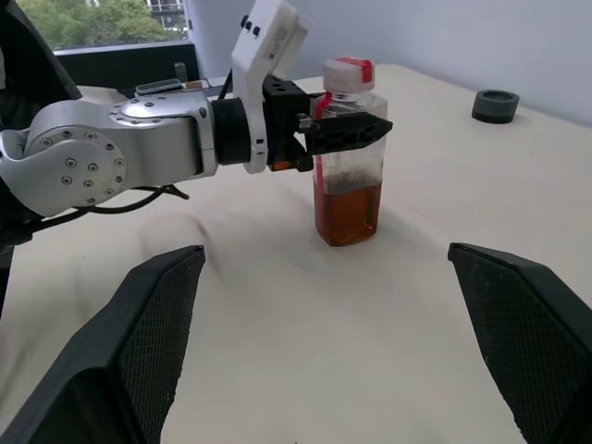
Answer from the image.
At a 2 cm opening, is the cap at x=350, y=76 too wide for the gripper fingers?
Yes

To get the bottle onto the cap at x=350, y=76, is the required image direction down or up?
up

